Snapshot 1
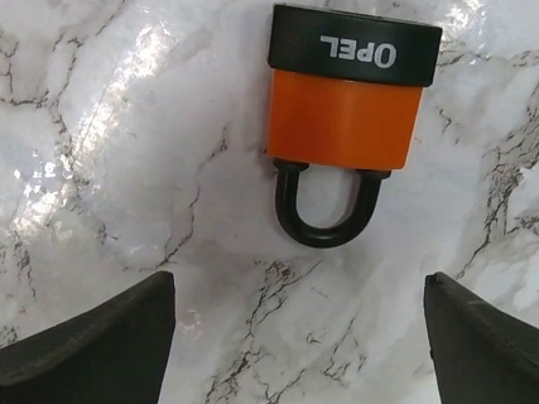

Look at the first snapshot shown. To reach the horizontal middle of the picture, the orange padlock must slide left.
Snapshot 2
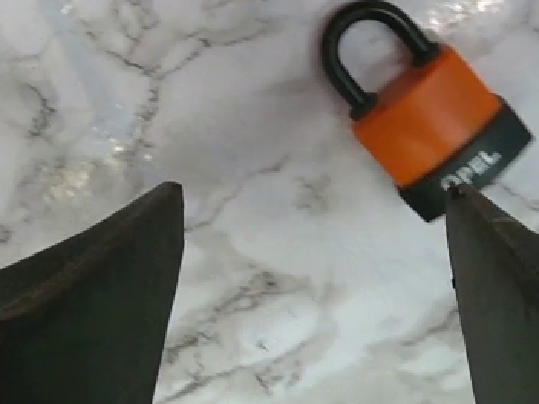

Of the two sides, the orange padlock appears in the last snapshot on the right.
